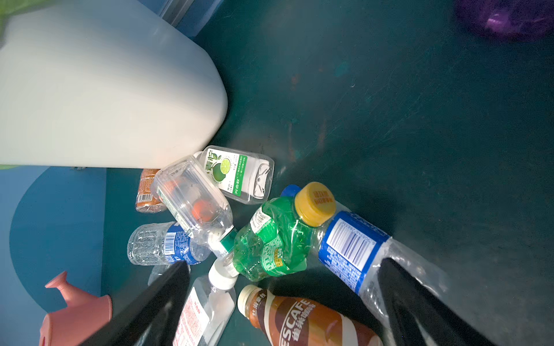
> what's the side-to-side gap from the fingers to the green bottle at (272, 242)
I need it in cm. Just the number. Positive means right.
-0.5
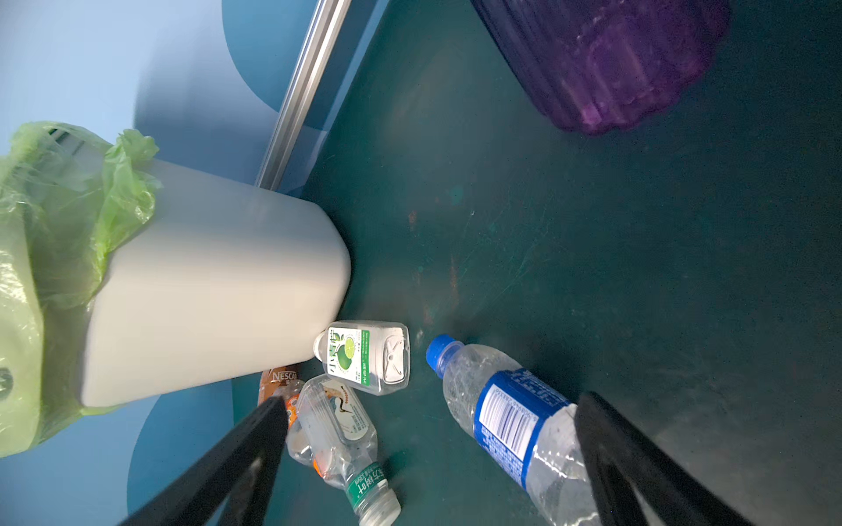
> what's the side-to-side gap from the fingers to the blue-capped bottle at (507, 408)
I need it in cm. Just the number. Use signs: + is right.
+5.2
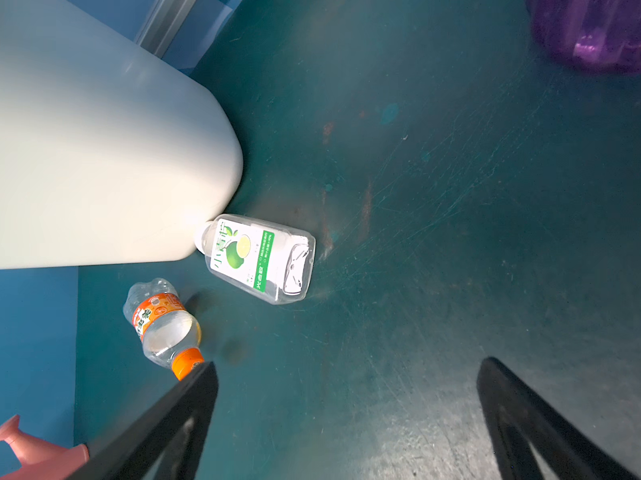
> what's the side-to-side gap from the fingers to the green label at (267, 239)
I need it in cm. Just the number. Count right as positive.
-6.5
